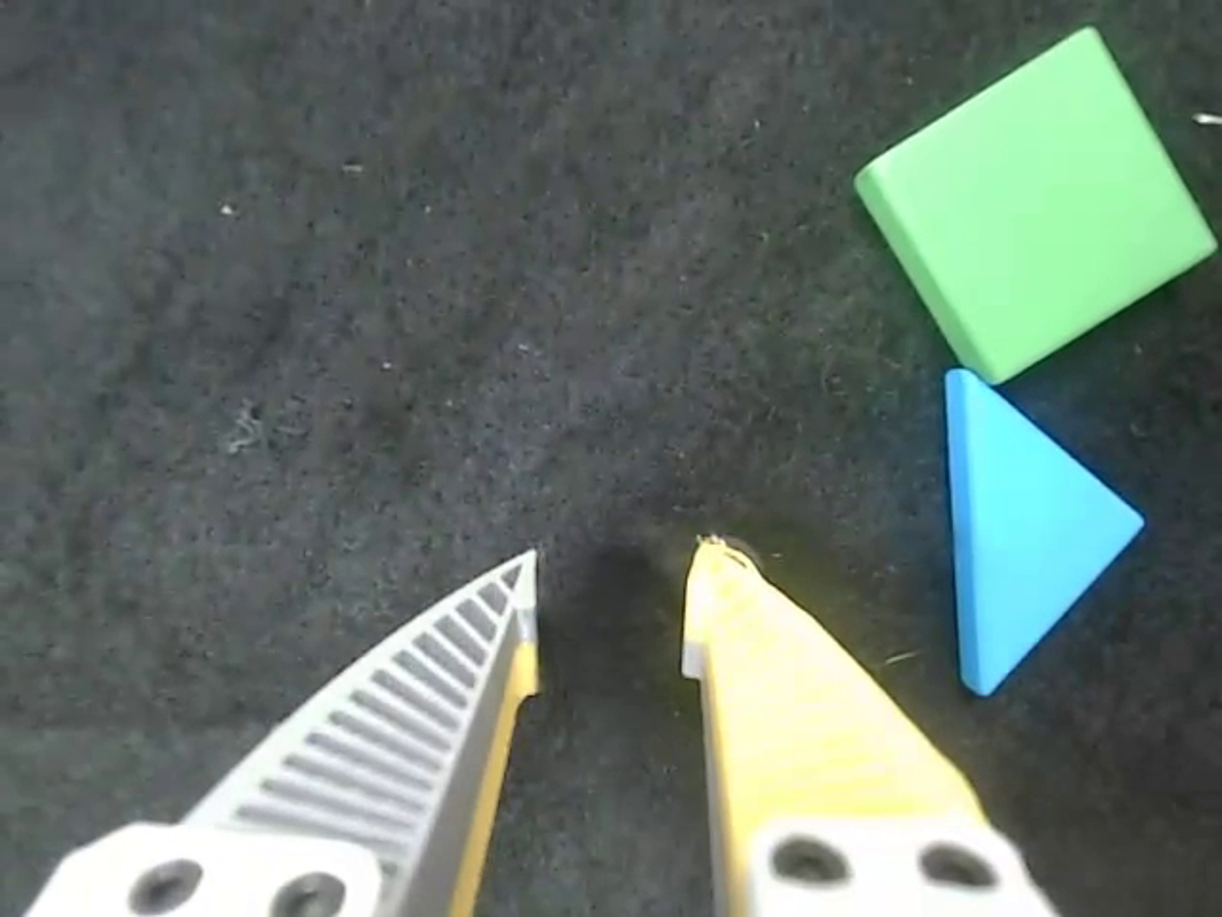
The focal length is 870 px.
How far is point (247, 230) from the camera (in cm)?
13.0
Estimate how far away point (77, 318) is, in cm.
13.3
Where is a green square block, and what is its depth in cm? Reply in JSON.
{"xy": [1037, 209], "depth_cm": 11.5}
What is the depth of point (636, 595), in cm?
13.4
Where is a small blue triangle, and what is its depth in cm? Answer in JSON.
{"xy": [1041, 526], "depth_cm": 12.2}
